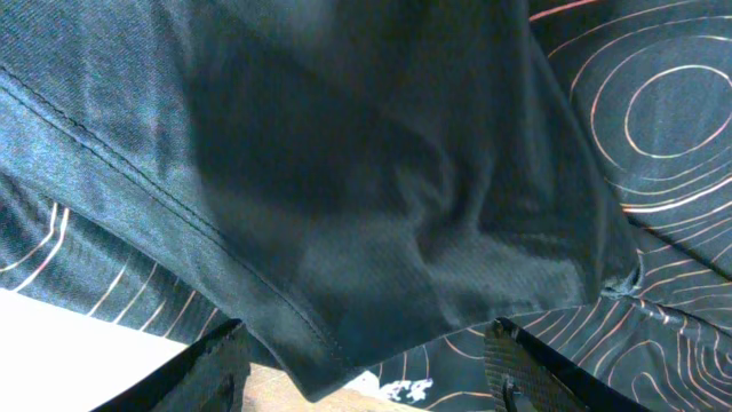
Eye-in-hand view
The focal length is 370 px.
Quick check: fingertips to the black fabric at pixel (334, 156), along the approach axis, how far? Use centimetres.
3.8
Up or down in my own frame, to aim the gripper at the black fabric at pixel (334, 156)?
up
